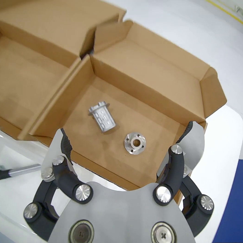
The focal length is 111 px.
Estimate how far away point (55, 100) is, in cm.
22.0
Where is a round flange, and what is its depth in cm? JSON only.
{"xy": [135, 143], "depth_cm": 27.8}
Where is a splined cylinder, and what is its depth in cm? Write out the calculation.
Location: (102, 119)
Endpoints: (96, 105), (111, 129)
Size in the image = √((111 - 96)² + (129 - 105)²) = 28 px
Physical size ≈ 6.3 cm
Distance from the camera = focal length × physical size / size in the image = 111 × 6.3 / 28 = 25.0 cm
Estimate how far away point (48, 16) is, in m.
0.278
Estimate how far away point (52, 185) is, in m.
0.075
